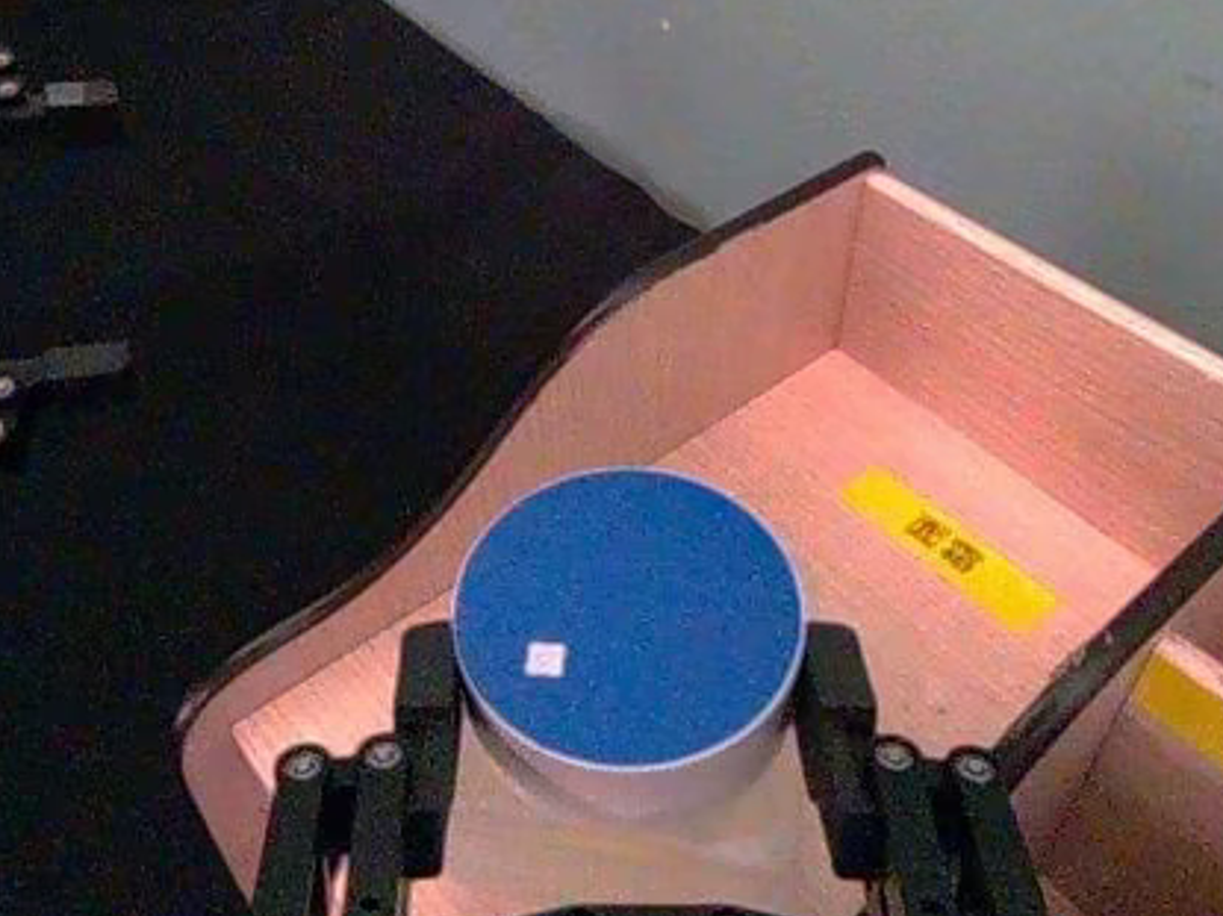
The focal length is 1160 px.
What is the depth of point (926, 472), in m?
0.269
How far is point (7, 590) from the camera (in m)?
0.353
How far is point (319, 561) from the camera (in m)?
0.359
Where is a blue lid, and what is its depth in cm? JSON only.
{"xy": [626, 608], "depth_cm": 15.0}
